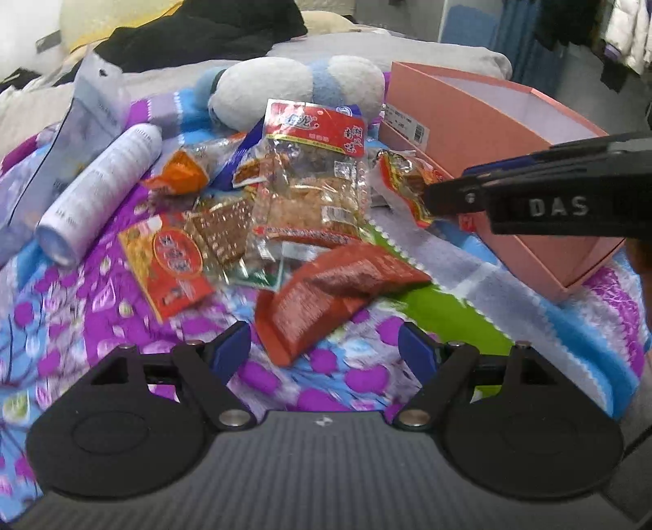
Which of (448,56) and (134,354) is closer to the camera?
(134,354)

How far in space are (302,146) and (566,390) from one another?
0.887 ft

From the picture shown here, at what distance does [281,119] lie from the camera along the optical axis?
27.1cm

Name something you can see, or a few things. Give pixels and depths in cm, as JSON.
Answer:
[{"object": "pink box", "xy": [480, 122], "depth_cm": 22.6}, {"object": "red-brown packet", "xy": [333, 294], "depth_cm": 18.8}]

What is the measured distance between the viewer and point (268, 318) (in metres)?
0.178

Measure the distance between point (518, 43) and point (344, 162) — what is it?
99.95 inches

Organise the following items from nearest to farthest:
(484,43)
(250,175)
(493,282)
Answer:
(493,282) → (250,175) → (484,43)

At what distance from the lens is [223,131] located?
36.2 centimetres

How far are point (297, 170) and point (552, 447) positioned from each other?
0.266 metres

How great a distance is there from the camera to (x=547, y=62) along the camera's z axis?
1.446 metres

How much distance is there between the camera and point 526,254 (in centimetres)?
21.4

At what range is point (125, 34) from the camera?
421 millimetres

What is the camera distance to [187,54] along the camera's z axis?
481 millimetres

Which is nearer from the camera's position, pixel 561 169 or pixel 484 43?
pixel 561 169

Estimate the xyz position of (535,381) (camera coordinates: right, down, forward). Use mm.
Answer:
(66, 39, 73)

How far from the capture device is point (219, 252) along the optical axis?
8.35 inches

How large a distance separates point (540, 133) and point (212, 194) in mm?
554

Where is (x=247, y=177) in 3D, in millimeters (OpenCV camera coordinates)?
(-77, -77, 285)
